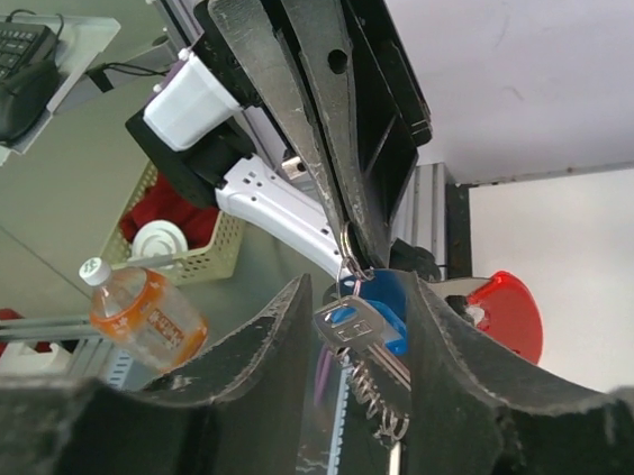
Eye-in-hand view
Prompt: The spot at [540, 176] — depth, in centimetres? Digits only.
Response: 75.5

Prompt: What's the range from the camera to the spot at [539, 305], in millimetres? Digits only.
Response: 576

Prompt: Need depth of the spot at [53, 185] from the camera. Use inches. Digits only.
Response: 51.6

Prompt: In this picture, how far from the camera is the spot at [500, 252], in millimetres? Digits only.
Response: 646

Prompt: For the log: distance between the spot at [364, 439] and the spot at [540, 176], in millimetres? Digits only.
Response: 496

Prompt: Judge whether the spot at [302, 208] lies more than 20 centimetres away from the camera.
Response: Yes.

